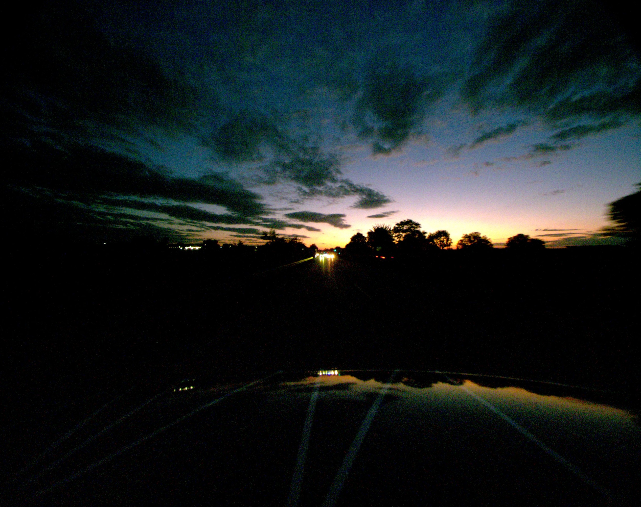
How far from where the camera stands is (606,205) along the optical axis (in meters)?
20.4

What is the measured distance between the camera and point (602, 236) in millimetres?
20791

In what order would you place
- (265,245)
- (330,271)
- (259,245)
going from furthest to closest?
1. (265,245)
2. (259,245)
3. (330,271)

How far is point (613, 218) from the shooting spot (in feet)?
62.7

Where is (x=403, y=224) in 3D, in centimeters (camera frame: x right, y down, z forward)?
(2166, -841, 5962)

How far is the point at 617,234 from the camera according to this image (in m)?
20.5

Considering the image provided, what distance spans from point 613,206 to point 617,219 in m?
1.71

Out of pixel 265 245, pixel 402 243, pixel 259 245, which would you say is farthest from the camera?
pixel 265 245

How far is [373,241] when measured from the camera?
77089 mm

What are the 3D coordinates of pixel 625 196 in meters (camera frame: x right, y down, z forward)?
(27.73, -5.38, 20.53)

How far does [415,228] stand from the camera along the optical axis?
2192 inches

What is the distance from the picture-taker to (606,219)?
19.7 meters

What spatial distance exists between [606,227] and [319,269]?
2656 cm

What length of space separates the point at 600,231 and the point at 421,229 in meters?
36.8

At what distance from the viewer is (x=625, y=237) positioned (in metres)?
20.1

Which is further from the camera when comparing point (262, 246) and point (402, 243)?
point (262, 246)

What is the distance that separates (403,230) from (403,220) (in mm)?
5701

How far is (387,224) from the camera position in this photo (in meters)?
77.1

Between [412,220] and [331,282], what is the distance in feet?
163

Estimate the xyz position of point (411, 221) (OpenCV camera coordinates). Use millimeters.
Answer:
(22658, -8783, 56886)

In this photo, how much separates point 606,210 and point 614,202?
5.17 feet

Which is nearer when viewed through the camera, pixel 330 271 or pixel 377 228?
pixel 330 271
